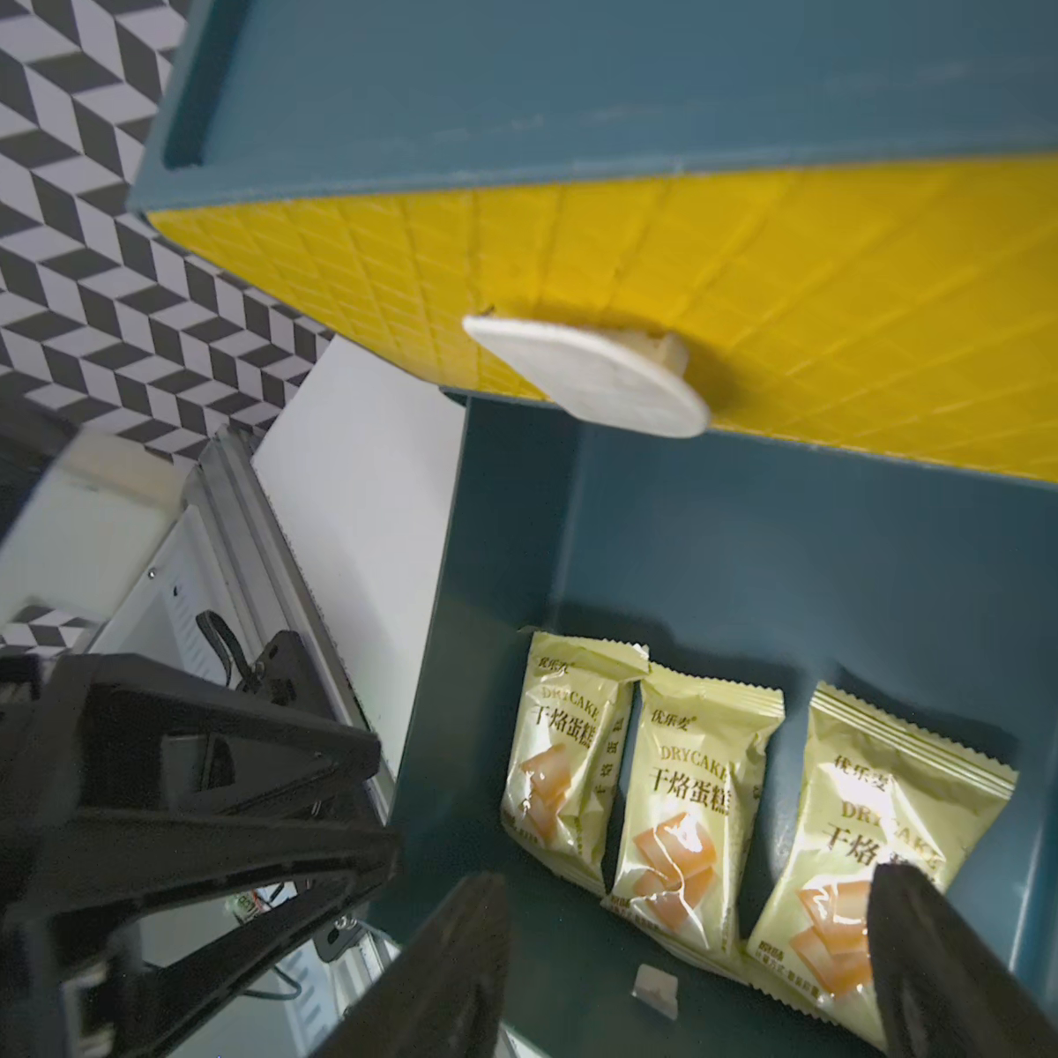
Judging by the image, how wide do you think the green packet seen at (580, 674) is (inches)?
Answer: 1.6in
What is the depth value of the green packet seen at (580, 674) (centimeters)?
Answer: 22.2cm
